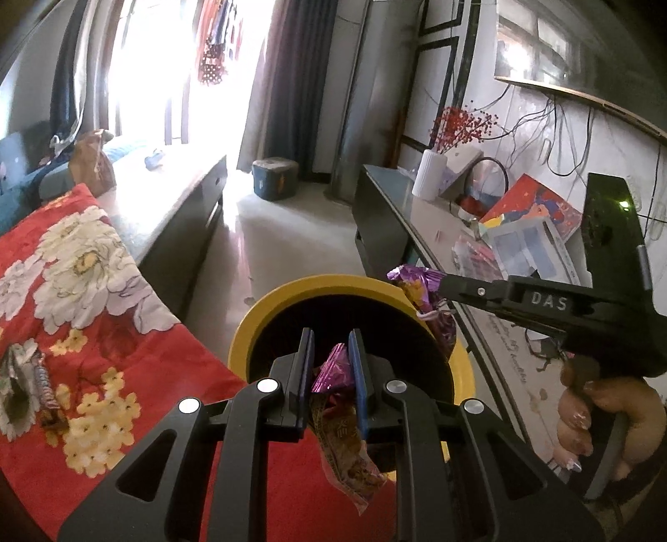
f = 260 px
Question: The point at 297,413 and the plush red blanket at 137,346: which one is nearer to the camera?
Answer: The point at 297,413.

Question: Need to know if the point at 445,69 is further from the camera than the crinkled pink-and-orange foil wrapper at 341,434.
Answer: Yep.

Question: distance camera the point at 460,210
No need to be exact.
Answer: 86 cm.

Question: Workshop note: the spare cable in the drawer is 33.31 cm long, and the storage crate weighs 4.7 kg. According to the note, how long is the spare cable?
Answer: The spare cable is 33.31 cm long.

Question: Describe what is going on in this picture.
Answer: Black gripper jaws are holding a crumpled wrapper in front of a round bin with a yellow rim, and a second gripper held by a hand has another wrapper. A red floral cloth lies on the left and a cluttered cabinet stands on the right. Bright light comes in at the back of the room.

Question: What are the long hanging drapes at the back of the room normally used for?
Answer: They are used to block light and give privacy.

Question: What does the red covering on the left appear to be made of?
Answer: Fabric

